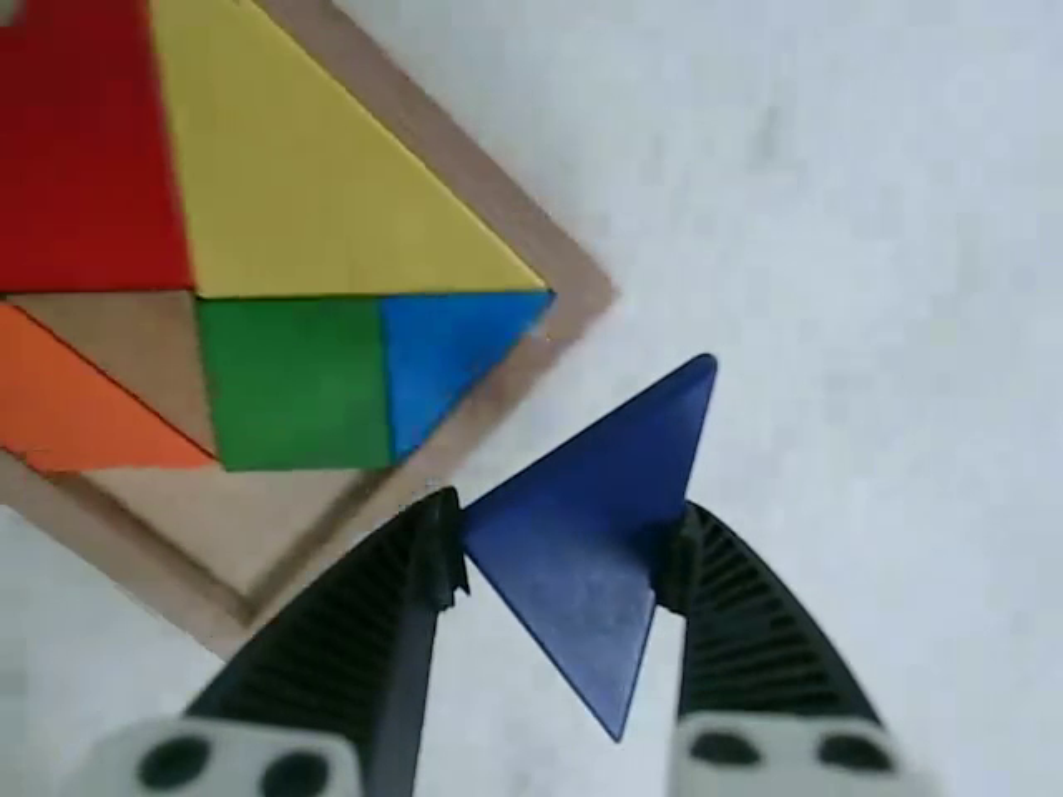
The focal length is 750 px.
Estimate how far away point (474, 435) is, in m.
0.168
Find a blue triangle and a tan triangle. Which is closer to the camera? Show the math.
Blue triangle: pixel (570, 538), depth ≈ 12.6 cm
Tan triangle: pixel (138, 336), depth ≈ 14.9 cm
Comparison: 12.6 < 14.9
Closer: blue triangle
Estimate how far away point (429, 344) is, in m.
0.157
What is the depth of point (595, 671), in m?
0.136
